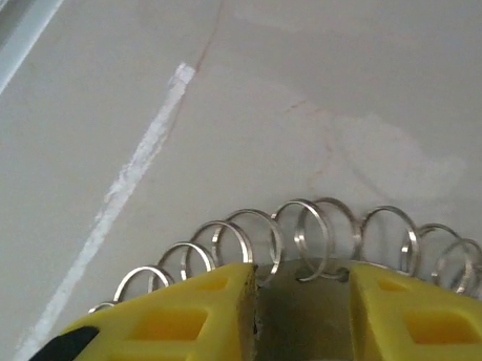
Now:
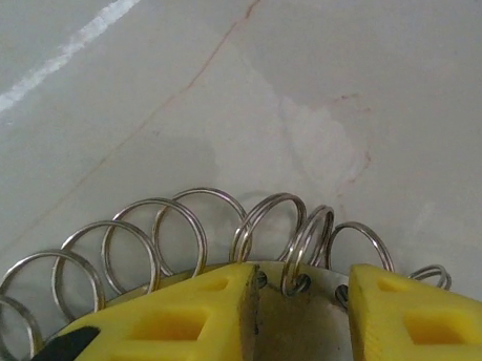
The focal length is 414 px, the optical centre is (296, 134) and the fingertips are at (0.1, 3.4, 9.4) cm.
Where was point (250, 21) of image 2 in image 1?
[201, 73]
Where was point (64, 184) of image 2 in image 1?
[100, 233]
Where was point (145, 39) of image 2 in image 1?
[126, 115]
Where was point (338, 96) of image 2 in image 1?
[289, 107]
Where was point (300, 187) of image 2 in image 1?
[276, 189]
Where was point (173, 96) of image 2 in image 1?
[157, 150]
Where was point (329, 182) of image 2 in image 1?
[300, 179]
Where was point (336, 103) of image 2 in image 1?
[288, 113]
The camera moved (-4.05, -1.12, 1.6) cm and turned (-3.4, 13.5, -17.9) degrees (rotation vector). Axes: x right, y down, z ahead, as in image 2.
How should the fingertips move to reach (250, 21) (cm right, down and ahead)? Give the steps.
In image 1: (201, 73)
Lens distortion: small
Without the rotation = (201, 73) rotated by (3.4, -13.5, 17.9) degrees = (121, -3)
Disparity in x = 121 − 250 = -129 px
Pixels from centre = 121 − 296 = -175 px
Depth = (focal length × move right − pixels from centre × move ahead) ÷ disparity = (414 × (-4.05) − (-175) × 1.6) ÷ (-129) = (-1676.7 − (-280)) ÷ (-129) = -1396.7 ÷ (-129) = 10.8 cm
Right of the camera = (x − centre x) × depth ÷ focal length = (250 − 296) × 10.8 ÷ 414 = -1.2 cm
Down from the camera = (y − centre y) × depth ÷ focal length = (21 − 134) × 10.8 ÷ 414 = -2.9 cm
From the fingertips = (right, down, depth) − fingertips = (-1.2, -2.9, 10.8) − (0.1, 3.4, 9.4) = (-1.3, -6.3, 1.4) cm
Between the fingers? no
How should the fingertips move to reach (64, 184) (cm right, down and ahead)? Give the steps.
In image 1: (100, 233)
Lens distortion: small
Without the rotation = (100, 233) rotated by (3.4, -13.5, 17.9) degrees = (-55, 130)
Disparity in x = -55 − 64 = -119 px
Pixels from centre = -55 − 296 = -351 px
Depth = (focal length × move right − pixels from centre × move ahead) ÷ disparity = (414 × (-4.05) − (-351) × 1.6) ÷ (-119) = (-1676.7 − (-561.6)) ÷ (-119) = -1115.1 ÷ (-119) = 9.4 cm
Right of the camera = (x − centre x) × depth ÷ focal length = (64 − 296) × 9.4 ÷ 414 = -5.3 cm
Down from the camera = (y − centre y) × depth ÷ focal length = (184 − 134) × 9.4 ÷ 414 = 1.1 cm
From the fingertips = (right, down, depth) − fingertips = (-5.3, 1.1, 9.4) − (0.1, 3.4, 9.4) = (-5.4, -2.3, 0.0) cm
Between the fingers? no
